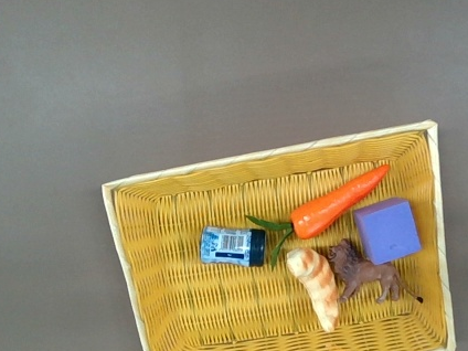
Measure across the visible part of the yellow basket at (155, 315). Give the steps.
Actual size ≈ 38.2 cm
Opposite edges: (130, 296), (444, 236)
Size in the image = sqrt((444 - 130)^2 + (296 - 236)^2) = 320 px
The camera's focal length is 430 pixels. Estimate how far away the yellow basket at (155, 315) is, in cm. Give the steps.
Distance from the camera = focal length * actual size / size in the image = 430 * 38.2 / 320 = 51.3 cm
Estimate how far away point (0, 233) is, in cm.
56.4
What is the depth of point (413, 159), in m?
0.517
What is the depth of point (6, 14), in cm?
52.0
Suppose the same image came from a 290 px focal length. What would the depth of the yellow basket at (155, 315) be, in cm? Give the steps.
Distance from the camera = focal length * actual size / size in the image = 290 * 38.2 / 320 = 34.6 cm
